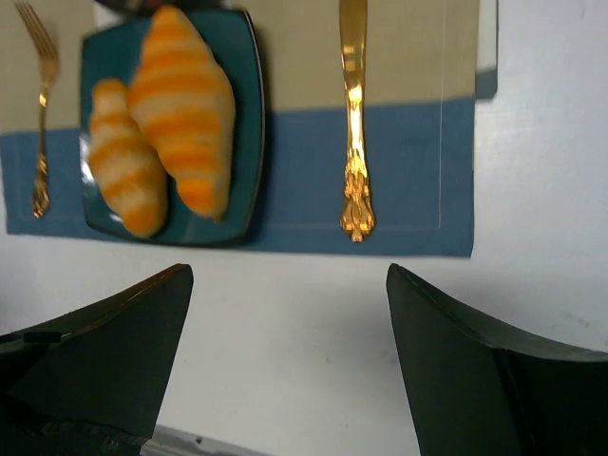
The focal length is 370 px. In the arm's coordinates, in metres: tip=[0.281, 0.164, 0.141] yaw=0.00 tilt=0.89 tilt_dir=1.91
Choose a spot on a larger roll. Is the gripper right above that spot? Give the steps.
Larger roll: at (183, 109)
Spot straight below the gripper: (364, 246)
Offset right in the image ≈ -0.113 m
Offset up in the image ≈ 0.094 m
Image right, in the arm's axes = (cos(yaw), sin(yaw)) = (cos(0.00), sin(0.00)) = (1.000, 0.000)
Image up, in the arm's axes = (-sin(yaw), cos(yaw)) = (0.000, 1.000)
Move = offset right × image right + offset up × image up = -0.113 × (1.000, 0.000) + 0.094 × (0.000, 1.000) = (-0.113, 0.094) m
Target = tip + move = (0.281, 0.164) + (-0.113, 0.094) = (0.168, 0.258) m
Length of the move = √((-0.113)² + 0.094²) = 0.147 m
Lined up (within 0.02 m)? 0.147 ≥ 0.02, so no
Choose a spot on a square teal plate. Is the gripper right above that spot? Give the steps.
Square teal plate: at (249, 85)
Spot straight below the gripper: (364, 246)
Offset right in the image ≈ -0.081 m
Offset up in the image ≈ 0.116 m
Image right, in the arm's axes = (cos(yaw), sin(yaw)) = (cos(0.00), sin(0.00)) = (1.000, 0.000)
Image up, in the arm's axes = (-sin(yaw), cos(yaw)) = (0.000, 1.000)
Move = offset right × image right + offset up × image up = -0.081 × (1.000, 0.000) + 0.116 × (0.000, 1.000) = (-0.081, 0.116) m
Target = tip + move = (0.281, 0.164) + (-0.081, 0.116) = (0.200, 0.280) m
Length of the move = √((-0.081)² + 0.116²) = 0.141 m
Lined up (within 0.02 m)? 0.141 ≥ 0.02, so no
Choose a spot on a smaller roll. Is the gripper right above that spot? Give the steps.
Smaller roll: at (123, 176)
Spot straight below the gripper: (364, 246)
Offset right in the image ≈ -0.179 m
Offset up in the image ≈ 0.051 m
Image right, in the arm's axes = (cos(yaw), sin(yaw)) = (cos(0.00), sin(0.00)) = (1.000, 0.000)
Image up, in the arm's axes = (-sin(yaw), cos(yaw)) = (0.000, 1.000)
Move = offset right × image right + offset up × image up = -0.179 × (1.000, 0.000) + 0.051 × (0.000, 1.000) = (-0.179, 0.051) m
Target = tip + move = (0.281, 0.164) + (-0.179, 0.051) = (0.102, 0.215) m
Length of the move = √((-0.179)² + 0.051²) = 0.186 m
Lined up (within 0.02 m)? 0.186 ≥ 0.02, so no
